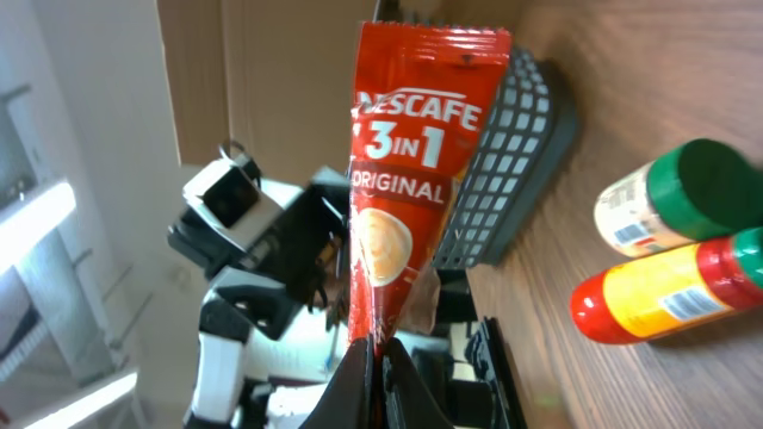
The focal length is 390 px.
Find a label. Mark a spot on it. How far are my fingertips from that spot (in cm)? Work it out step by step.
Where the fingertips would meet: pixel (376, 355), depth ≈ 9.5 cm
Label: pixel (661, 299), depth ≈ 26.0 cm
Forward = object depth − fingertip depth = 26.0 − 9.5 = 16.5 cm
Right of the fingertips ≈ 19.3 cm
Down from the fingertips ≈ 2.3 cm
Total distance = √(forward² + right² + down²) = √(16.5² + 19.3² + 2.3²) = 25.5 cm
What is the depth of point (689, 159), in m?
0.248
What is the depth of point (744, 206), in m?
0.240
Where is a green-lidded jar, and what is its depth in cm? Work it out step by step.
Pixel: (687, 200)
Edge pixels: (667, 152), (689, 243)
Apparent size = √((689 − 667)² + (243 − 152)²) = 94 px
Actual size ≈ 6.2 cm
Depth = focal length × actual size / apparent size = 390 × 6.2 / 94 = 25.7 cm
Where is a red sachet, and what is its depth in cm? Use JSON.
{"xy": [430, 70], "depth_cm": 9.3}
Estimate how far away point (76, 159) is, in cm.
246.2
